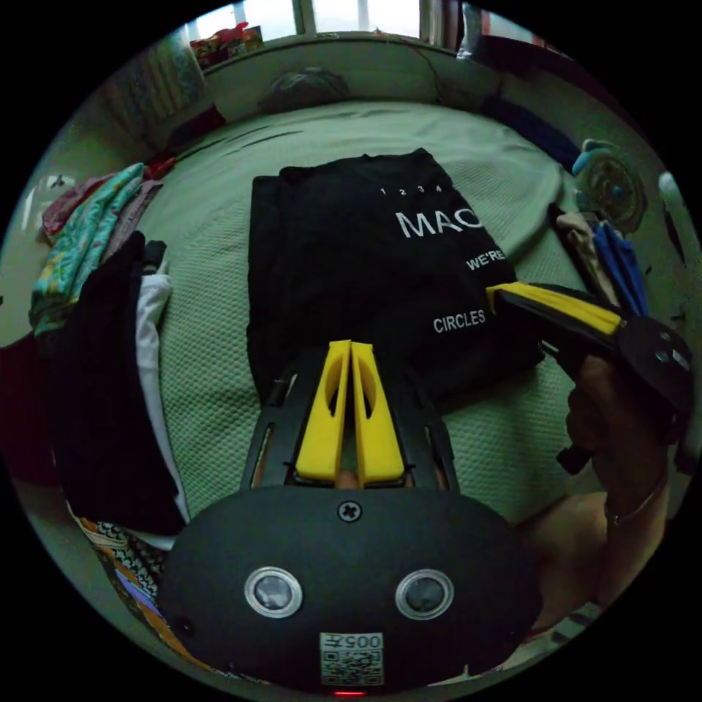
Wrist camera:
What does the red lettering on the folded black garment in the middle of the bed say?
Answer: The lettering is white rather than red, and the readable parts include "1 2 3 4", "MAC", "WE'RE" and "CIRCLES".
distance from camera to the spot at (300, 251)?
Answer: Approx. 7.5 in.
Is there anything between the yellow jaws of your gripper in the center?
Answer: No, the yellow jaws are closed together with nothing visibly held between them.
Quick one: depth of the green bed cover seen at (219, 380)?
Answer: Approx. 6.9 in.
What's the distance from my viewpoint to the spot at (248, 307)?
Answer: Approx. 7.6 in.
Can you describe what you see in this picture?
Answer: A fisheye view shows a bed with a pale green cover, a folded black garment with white lettering in the middle, piles of clothes at the sides, windows at the back, and two black grippers with yellow jaws, one of them held by a person's hand on the right.
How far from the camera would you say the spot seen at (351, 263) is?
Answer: Approx. 7.5 in.
